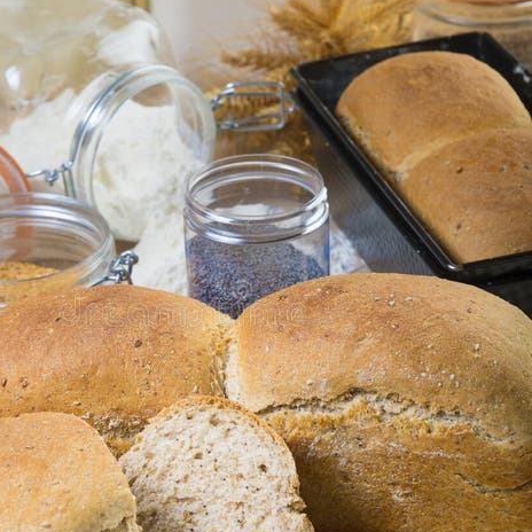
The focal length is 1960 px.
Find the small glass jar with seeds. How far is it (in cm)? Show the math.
Pixel: (253, 228)
Edges: (196, 298), (308, 164)
Apparent span = sqrt((308 - 196)^2 + (298 - 164)^2) = 175 px
Real span ≈ 10.1 cm
Depth = focal length * real span / apparent span = 1960 * 10.1 / 175 = 113.1 cm
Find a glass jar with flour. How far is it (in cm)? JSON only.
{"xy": [76, 104], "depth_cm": 128.4}
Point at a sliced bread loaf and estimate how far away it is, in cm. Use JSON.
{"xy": [221, 509], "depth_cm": 94.7}
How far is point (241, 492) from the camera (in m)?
0.945
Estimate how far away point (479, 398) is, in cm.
96.1
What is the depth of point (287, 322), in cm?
100.4
